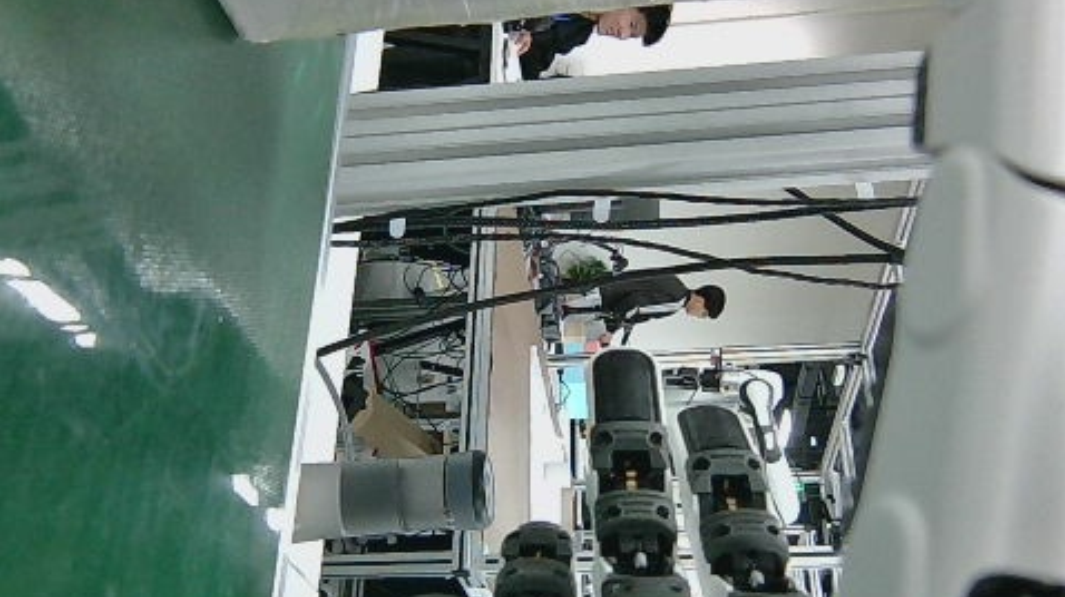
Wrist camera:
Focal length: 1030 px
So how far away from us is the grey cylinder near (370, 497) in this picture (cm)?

93.3 cm.

